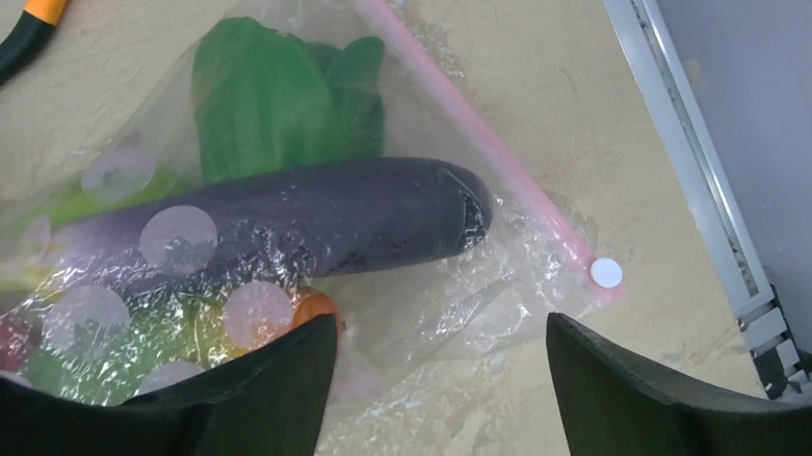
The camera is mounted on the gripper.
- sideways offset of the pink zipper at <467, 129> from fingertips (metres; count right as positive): 0.017
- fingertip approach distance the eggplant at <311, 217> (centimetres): 4.4
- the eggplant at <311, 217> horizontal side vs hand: left
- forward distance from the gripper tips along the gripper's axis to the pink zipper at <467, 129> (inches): 6.5
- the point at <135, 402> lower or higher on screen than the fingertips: lower
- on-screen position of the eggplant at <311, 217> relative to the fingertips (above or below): above
